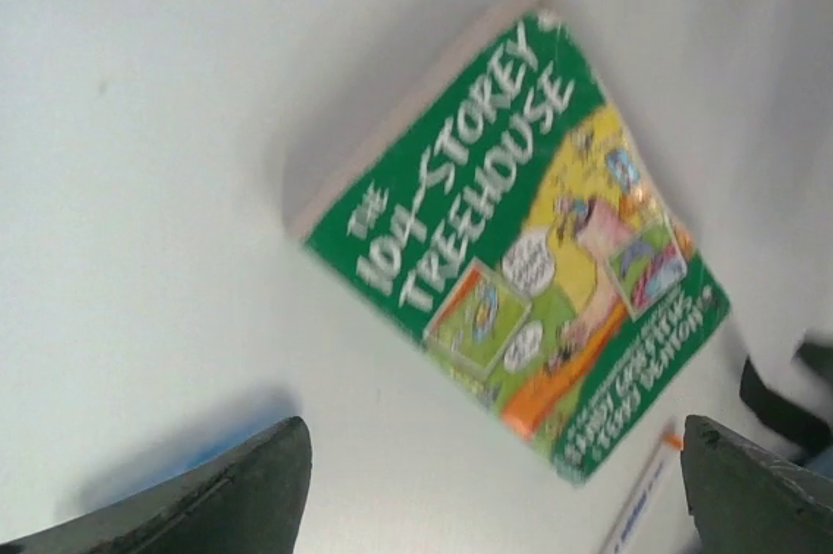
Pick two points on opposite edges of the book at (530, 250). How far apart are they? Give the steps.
Real span ≈ 13.1 cm
Endpoints: (431, 359), (631, 139)
Span in pixels = √((631 − 431)² + (359 − 139)²) = 297 px
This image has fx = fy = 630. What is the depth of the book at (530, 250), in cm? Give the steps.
Depth = focal length × real span / span in pixels = 630 × 13.1 / 297 = 27.8 cm
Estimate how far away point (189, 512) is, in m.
0.091
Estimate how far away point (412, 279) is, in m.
0.252
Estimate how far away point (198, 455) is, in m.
0.247
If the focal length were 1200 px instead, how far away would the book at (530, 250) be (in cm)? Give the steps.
Depth = focal length × real span / span in pixels = 1200 × 13.1 / 297 = 52.9 cm
